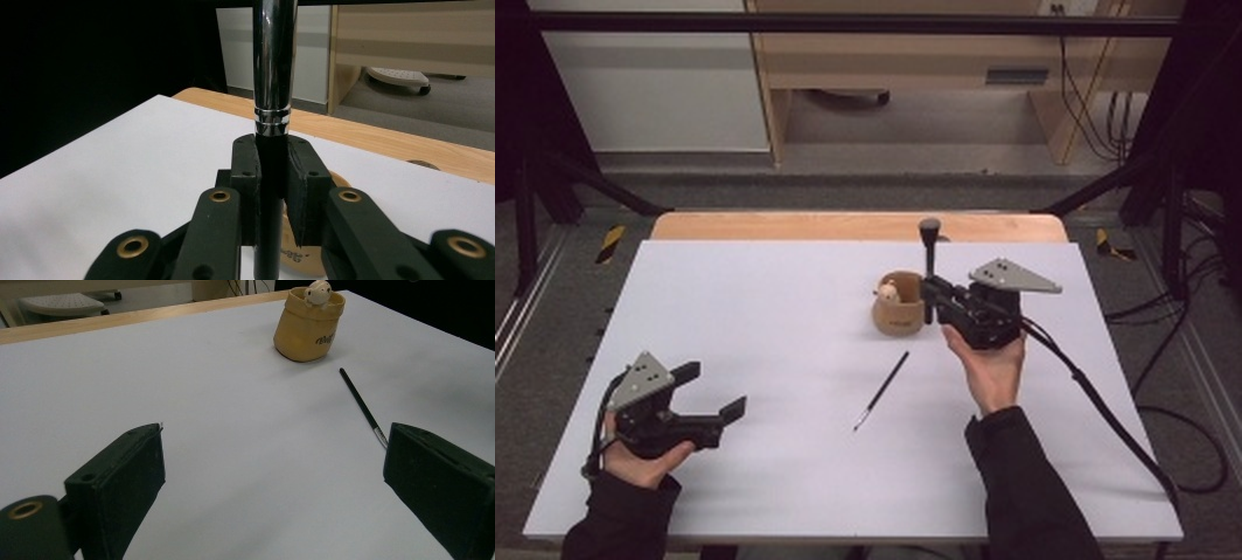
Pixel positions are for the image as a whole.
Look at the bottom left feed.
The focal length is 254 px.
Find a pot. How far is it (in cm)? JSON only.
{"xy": [308, 326], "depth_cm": 31.4}
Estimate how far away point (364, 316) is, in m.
0.506
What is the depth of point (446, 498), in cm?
6.7
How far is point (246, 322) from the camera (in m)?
0.425
